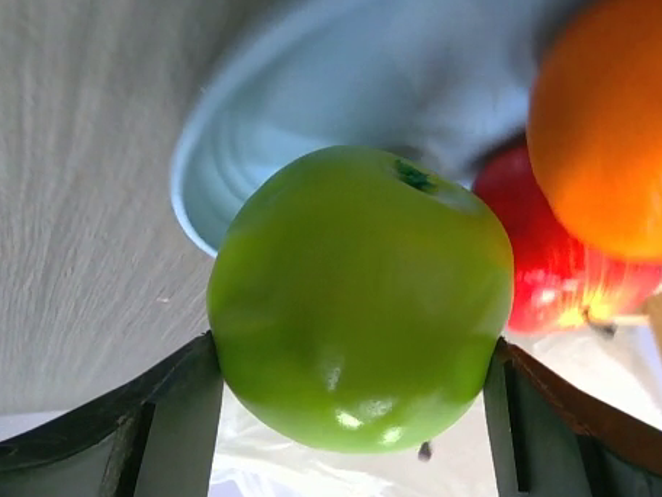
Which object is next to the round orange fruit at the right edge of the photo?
A red apple.
How far into the scene is the red apple at (558, 275), counting from the camera?
Around 195 millimetres.
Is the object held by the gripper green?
Yes, the object held by the gripper is green.
Where along the depth axis is the surface at (383, 102), counting from the camera?
183 millimetres or so.
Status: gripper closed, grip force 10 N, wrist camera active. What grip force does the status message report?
The status message reports a grip force of 10 N.
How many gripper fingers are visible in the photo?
Two gripper fingers are visible.
Is the green apple at (362, 318) at a shallower depth than the light-blue plate at (383, 41)?
Yes.
